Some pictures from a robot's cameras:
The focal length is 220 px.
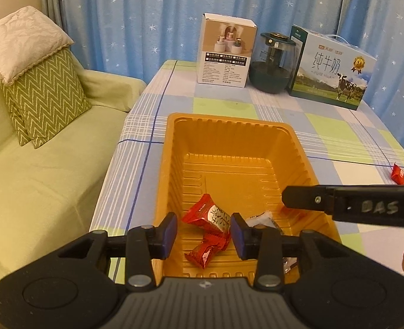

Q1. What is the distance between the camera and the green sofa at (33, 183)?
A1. 67.0 cm

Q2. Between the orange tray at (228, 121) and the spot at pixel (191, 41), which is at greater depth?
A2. the spot at pixel (191, 41)

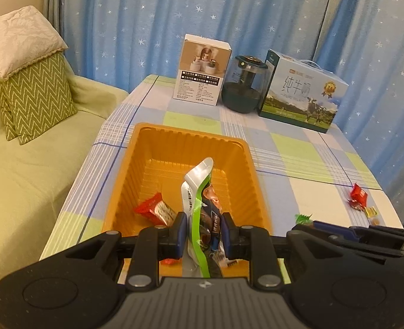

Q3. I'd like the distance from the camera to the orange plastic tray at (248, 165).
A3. 37.5 cm

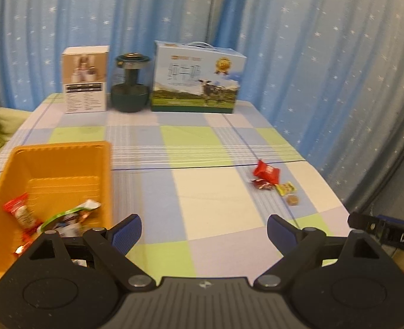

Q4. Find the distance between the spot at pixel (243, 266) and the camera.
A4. 31.7 cm

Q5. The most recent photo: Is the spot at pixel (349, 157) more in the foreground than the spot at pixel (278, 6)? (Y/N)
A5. N

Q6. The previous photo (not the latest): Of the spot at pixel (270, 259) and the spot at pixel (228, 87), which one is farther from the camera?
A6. the spot at pixel (228, 87)

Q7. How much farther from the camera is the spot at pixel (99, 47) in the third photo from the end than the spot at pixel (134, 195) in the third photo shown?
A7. 62.0 cm

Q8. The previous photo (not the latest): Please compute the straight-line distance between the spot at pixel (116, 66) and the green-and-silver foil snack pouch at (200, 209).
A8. 120.4 cm

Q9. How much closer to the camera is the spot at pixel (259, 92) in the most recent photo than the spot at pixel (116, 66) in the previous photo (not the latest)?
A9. 18.7 cm

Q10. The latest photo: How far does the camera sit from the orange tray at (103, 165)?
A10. 34.5 cm

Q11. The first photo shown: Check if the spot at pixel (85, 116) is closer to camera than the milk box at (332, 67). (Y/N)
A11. N

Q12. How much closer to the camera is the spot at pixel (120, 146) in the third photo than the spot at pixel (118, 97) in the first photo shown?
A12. 52.1 cm

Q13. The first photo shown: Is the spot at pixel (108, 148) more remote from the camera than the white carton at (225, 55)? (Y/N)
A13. Y

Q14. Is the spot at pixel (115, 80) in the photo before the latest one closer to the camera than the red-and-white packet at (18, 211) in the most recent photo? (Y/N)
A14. N

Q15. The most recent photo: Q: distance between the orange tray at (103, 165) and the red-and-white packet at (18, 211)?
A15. 17.0 cm

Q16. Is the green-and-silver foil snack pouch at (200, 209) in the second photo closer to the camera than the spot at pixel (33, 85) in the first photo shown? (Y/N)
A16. Y

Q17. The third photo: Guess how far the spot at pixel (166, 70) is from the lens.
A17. 59.1 cm

